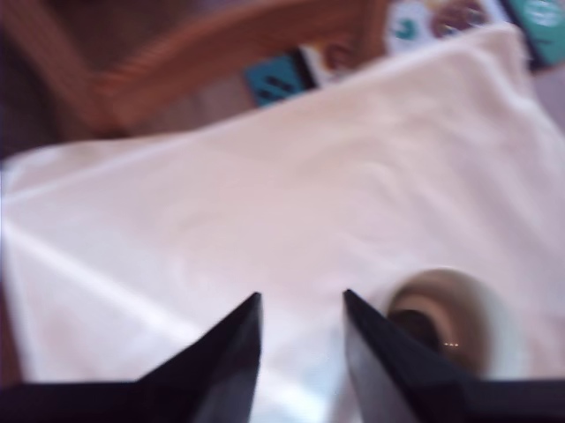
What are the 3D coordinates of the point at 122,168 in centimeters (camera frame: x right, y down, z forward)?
(-14.0, -3.5, 34.3)

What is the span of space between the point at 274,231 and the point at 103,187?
15.0 cm

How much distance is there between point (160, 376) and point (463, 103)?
0.355 metres

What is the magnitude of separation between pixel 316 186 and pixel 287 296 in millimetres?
94

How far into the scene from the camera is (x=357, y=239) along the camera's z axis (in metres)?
0.321

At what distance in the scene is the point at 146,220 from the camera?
33.1cm

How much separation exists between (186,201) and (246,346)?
24.4 centimetres

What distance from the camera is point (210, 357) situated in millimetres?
89

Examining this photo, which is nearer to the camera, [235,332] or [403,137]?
[235,332]

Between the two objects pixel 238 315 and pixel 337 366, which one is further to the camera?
pixel 337 366

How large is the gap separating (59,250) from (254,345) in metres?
0.275

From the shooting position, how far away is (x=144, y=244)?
1.070 feet

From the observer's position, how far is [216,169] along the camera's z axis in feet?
1.119

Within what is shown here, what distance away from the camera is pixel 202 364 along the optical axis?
0.283 ft

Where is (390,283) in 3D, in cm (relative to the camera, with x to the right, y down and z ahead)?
(8.1, 5.7, 31.0)

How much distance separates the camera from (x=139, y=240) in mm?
327

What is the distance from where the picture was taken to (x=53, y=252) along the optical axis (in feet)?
1.075

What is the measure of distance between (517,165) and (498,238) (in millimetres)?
68

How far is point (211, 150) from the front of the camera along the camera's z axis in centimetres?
34.6

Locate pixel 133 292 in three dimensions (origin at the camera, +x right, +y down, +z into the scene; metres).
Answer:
(-0.120, 0.065, 0.317)
